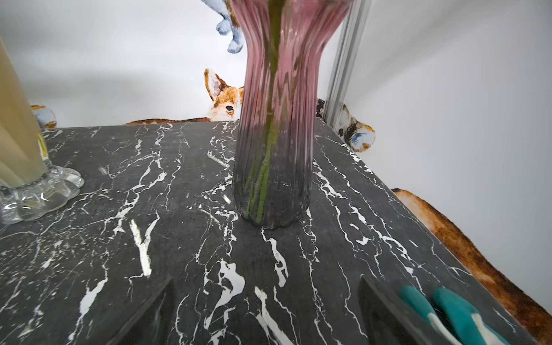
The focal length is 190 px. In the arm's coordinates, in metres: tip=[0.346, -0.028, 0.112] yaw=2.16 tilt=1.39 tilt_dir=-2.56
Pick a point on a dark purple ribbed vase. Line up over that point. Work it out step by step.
Dark purple ribbed vase: at (274, 149)
Where the gripper would land: below the image
Offset right in the image ≈ 0.004 m
Offset up in the image ≈ 0.114 m
Image right, in the arm's axes = (cos(yaw), sin(yaw)) = (cos(2.16), sin(2.16)) = (-0.556, 0.831)
Image up, in the arm's axes = (-sin(yaw), cos(yaw)) = (-0.831, -0.556)
Move = offset right × image right + offset up × image up = 0.004 × (-0.556, 0.831) + 0.114 × (-0.831, -0.556) = (-0.097, -0.060) m
New position = tip + move = (0.346, -0.028) + (-0.097, -0.060) = (0.249, -0.088) m
Length of the move = √((-0.097)² + (-0.060)²) = 0.114 m
Lined up before moving (within 0.02 m)? 0.114 ≥ 0.02, so no
